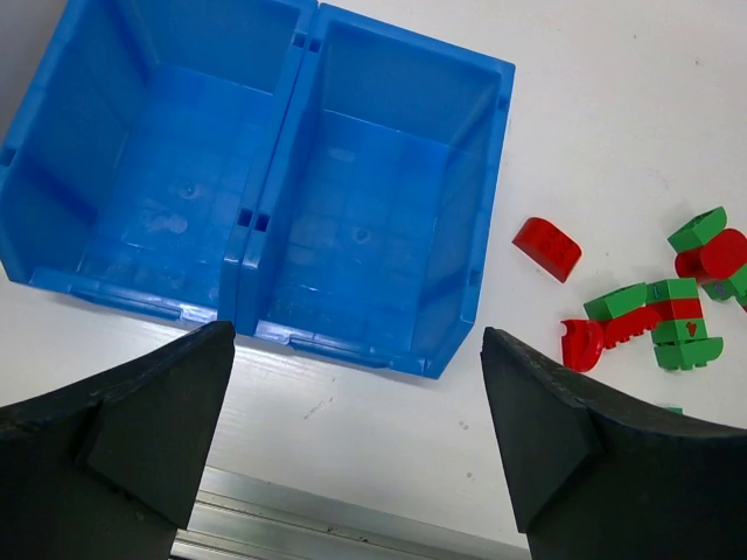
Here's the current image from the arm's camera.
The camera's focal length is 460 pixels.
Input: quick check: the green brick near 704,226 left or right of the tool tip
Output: right
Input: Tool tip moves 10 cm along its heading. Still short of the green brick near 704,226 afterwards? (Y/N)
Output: Y
